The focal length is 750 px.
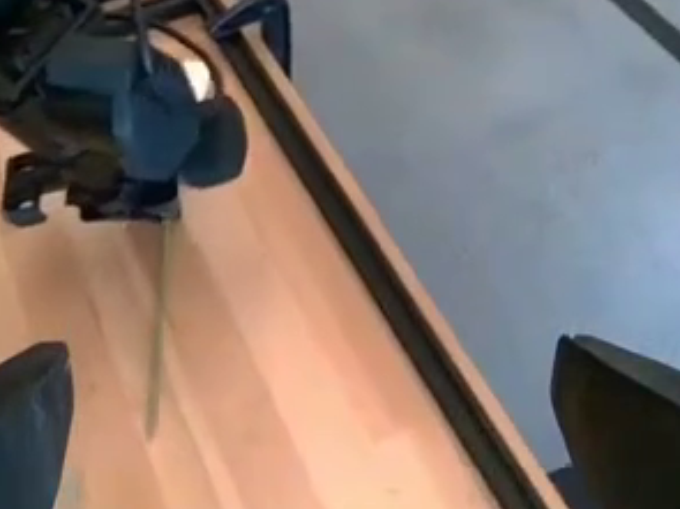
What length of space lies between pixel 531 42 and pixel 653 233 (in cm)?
55.0

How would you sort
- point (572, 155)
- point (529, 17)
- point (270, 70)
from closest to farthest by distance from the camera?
point (270, 70) < point (572, 155) < point (529, 17)

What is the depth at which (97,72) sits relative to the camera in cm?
37.3

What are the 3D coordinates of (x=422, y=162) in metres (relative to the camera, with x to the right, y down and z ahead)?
(0.172, -0.198, 1.663)

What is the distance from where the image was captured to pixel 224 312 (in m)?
0.550

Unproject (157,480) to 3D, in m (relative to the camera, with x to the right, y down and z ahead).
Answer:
(-0.120, 0.149, 0.485)

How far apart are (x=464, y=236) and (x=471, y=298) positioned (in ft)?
0.457

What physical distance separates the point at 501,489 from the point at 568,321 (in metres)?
1.059

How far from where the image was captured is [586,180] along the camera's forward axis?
166.3 cm

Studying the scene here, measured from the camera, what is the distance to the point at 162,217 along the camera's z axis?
1.840 ft

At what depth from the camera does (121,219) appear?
1.761ft

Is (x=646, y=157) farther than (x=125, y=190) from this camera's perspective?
Yes

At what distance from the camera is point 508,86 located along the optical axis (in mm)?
1782

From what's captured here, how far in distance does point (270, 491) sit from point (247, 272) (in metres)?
0.164

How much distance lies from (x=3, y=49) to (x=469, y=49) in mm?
1591

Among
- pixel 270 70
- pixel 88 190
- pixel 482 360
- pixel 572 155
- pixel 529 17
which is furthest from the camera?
pixel 529 17

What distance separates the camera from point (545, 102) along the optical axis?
1763mm

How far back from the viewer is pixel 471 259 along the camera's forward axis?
155.2 centimetres

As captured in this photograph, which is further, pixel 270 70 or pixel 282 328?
pixel 270 70

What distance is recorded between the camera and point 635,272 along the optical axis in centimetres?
156.0

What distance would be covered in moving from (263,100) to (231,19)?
0.083 m

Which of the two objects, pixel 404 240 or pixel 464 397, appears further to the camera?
pixel 404 240

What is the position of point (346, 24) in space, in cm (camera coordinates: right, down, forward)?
(1.2, -56.2, 185.8)
